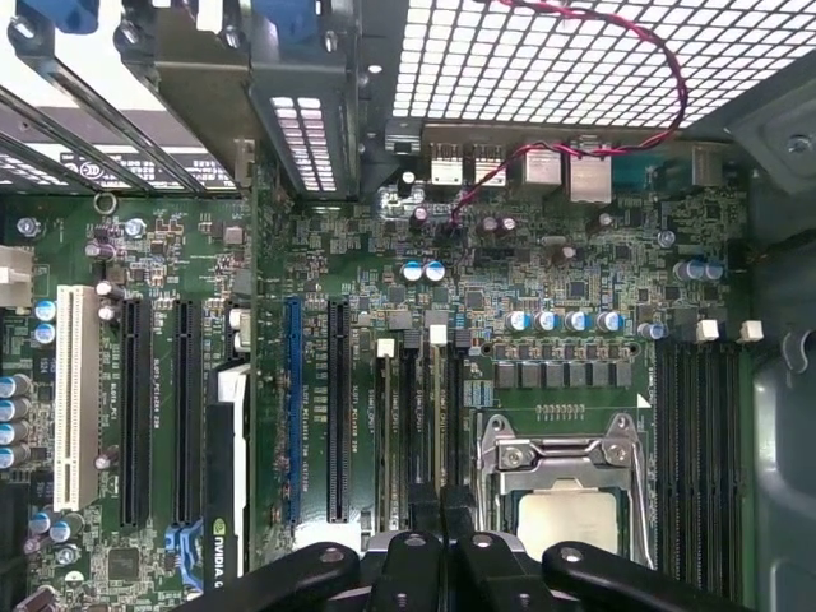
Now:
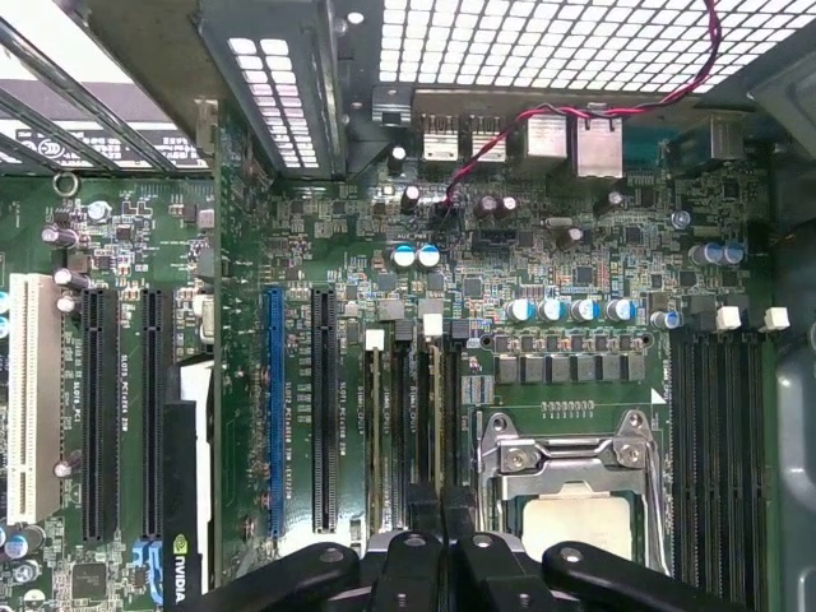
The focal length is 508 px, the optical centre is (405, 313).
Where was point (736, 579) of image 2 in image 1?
[713, 569]
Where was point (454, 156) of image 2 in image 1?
[459, 180]
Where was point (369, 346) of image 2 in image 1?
[380, 353]
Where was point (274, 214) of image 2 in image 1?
[294, 232]
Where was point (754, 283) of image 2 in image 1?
[733, 297]
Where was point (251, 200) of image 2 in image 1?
[279, 224]
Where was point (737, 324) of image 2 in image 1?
[715, 336]
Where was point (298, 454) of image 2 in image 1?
[315, 450]
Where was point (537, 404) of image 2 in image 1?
[532, 407]
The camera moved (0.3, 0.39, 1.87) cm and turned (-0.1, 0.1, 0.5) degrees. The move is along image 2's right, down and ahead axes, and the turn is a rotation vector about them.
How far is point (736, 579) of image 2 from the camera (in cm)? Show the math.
In image 1: (713, 569)
Lens distortion: small
With the camera's turn undone = (713, 569) rotated by (0.1, -0.1, -0.5) degrees = (714, 565)
Shift in x = 714 − 736 = -22 px
Pixels from centre = 714 − 405 = 309 px
Depth = (focal length × move right − pixels from centre × move ahead) ÷ shift = (508 × 0.3 − 309 × 1.87) ÷ (-22) = (152.4 − 577.83) ÷ (-22) = -425.43 ÷ (-22) = 19.3 cm
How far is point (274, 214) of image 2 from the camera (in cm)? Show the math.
In image 1: (294, 232)
Lens distortion: small
With the camera's turn undone = (294, 232) rotated by (0.1, -0.1, -0.5) degrees = (292, 232)
Shift in x = 292 − 274 = 18 px
Pixels from centre = 292 − 405 = -113 px
Depth = (focal length × move right − pixels from centre × move ahead) ÷ shift = (508 × 0.3 − (-113) × 1.87) ÷ 18 = (152.4 − (-211.31)) ÷ 18 = 363.71 ÷ 18 = 20.2 cm
